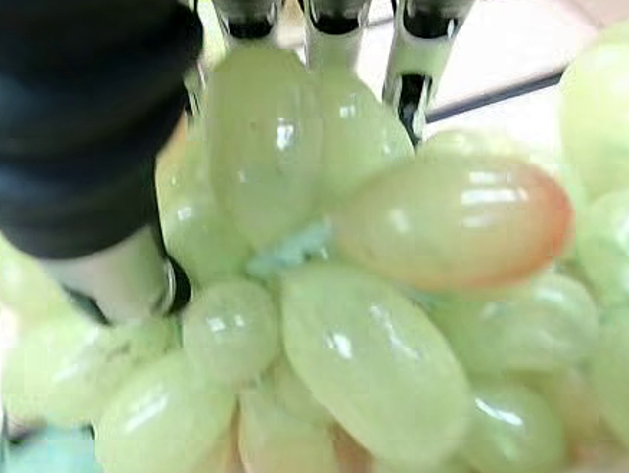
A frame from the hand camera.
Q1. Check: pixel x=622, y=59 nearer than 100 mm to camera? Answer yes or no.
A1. no

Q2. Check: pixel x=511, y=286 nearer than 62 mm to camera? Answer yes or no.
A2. no

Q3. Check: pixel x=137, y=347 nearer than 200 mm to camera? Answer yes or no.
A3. yes

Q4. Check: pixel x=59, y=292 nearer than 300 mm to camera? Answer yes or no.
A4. yes

